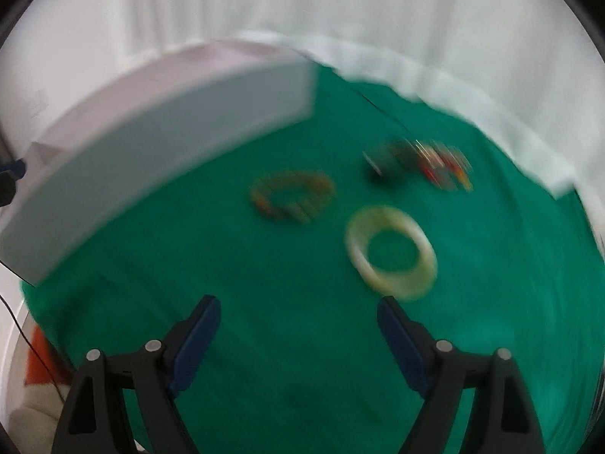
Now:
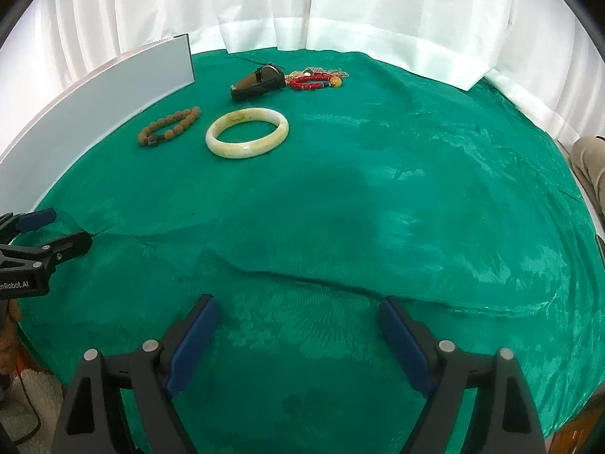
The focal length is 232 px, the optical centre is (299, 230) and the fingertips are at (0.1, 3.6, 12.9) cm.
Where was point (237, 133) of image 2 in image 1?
[384, 251]
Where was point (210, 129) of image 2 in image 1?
[352, 229]
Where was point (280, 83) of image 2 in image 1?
[413, 166]
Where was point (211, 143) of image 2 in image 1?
[359, 262]
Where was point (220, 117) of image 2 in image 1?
[359, 210]
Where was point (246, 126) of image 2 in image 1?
[391, 242]
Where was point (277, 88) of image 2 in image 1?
[409, 170]
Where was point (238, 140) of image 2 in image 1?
[386, 266]
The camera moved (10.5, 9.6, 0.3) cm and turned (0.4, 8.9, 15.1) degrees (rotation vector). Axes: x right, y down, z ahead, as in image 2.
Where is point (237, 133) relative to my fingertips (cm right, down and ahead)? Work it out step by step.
Match in image 1: (384, 251)
Lens distortion: too large to triangulate
Depth by eye ≈ 20.5 cm
Right of the camera ≈ -6.0 cm
Down from the camera ≈ -9.5 cm
Offset = (right, down, depth) − fingertips = (-6.0, -9.5, 20.5) − (0.1, 3.6, 12.9) = (-6.1, -13.1, 7.6) cm
Between the fingers? no
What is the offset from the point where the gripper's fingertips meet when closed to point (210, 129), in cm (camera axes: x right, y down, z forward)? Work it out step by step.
Match in image 1: (352, 229)
Lens distortion: too large to triangulate
Depth by eye ≈ 19.4 cm
Right of the camera ≈ -8.5 cm
Down from the camera ≈ -9.7 cm
Offset = (right, down, depth) − fingertips = (-8.5, -9.7, 19.4) − (0.1, 3.6, 12.9) = (-8.6, -13.3, 6.5) cm
Between the fingers? no
